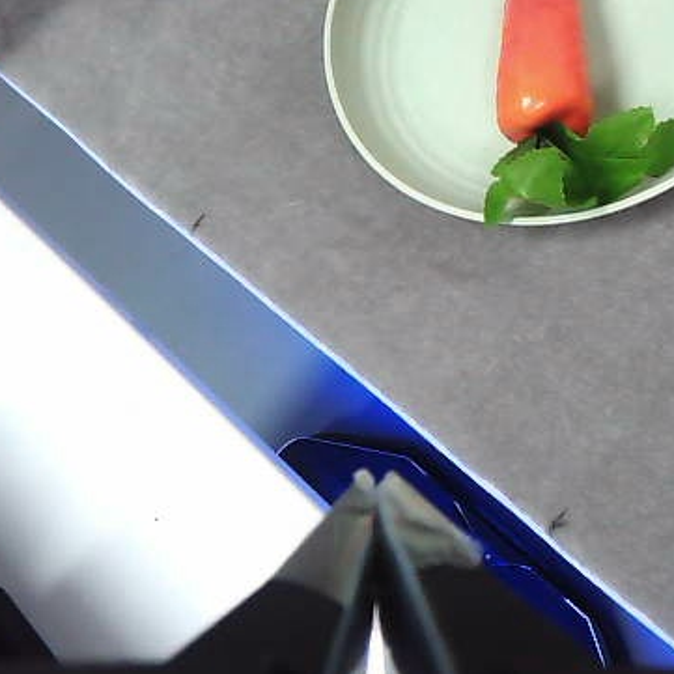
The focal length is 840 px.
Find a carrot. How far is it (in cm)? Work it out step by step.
Pixel: (544, 88)
Opposite edges: (505, 17), (581, 17)
Span in the image = 581 - 505 = 76 px
Physical span ≈ 3.1 cm
Distance = focal length * physical span / span in the image = 840 * 3.1 / 76 = 34.3 cm
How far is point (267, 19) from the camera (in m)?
0.42
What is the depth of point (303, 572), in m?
0.10
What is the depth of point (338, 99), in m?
0.37
